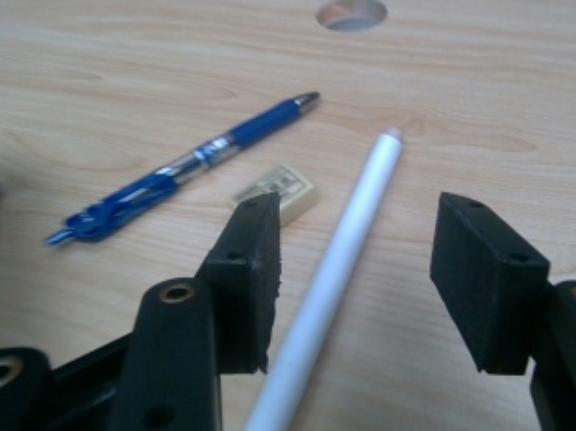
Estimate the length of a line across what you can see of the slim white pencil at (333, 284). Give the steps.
True span ≈ 1.2 cm
Edge pixels: (315, 277), (344, 289)
Span in the image = sqrt((344 - 315)^2 + (289 - 277)^2) = 31 px
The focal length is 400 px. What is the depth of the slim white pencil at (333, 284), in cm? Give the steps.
Distance from the camera = focal length * true span / span in the image = 400 * 1.2 / 31 = 15.5 cm
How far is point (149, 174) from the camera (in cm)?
19.1
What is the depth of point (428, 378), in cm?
13.5
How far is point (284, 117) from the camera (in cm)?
21.1
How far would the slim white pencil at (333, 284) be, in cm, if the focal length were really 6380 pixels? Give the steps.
Distance from the camera = focal length * true span / span in the image = 6380 * 1.2 / 31 = 247.0 cm
